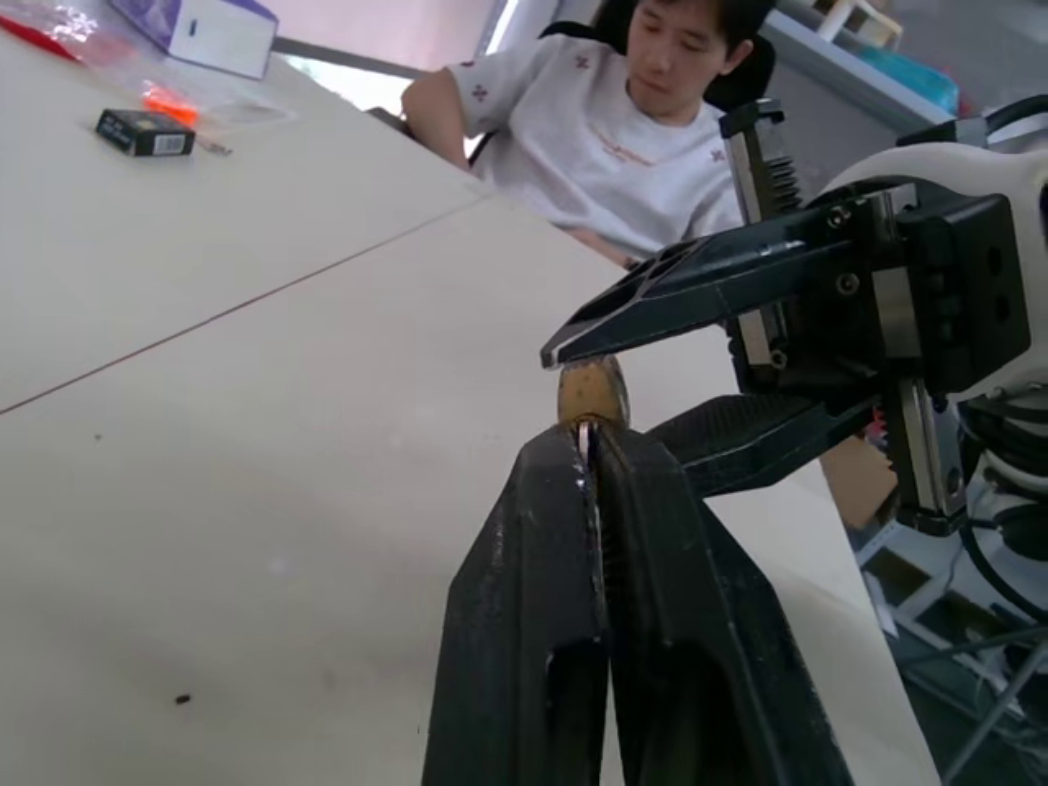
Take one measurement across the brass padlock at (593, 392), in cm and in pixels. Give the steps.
Actual size ~ 1.1 cm
Edges: (559, 392), (626, 392)
Size in the image = 626 - 559 = 67 px
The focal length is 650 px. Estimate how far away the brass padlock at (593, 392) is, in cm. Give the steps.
Distance = focal length * actual size / size in the image = 650 * 1.1 / 67 = 10.7 cm
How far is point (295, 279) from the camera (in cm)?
34.4
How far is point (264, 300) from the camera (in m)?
0.315
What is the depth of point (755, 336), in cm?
15.1
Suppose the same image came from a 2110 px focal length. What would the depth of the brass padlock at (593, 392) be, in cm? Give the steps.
Distance = focal length * actual size / size in the image = 2110 * 1.1 / 67 = 34.6 cm
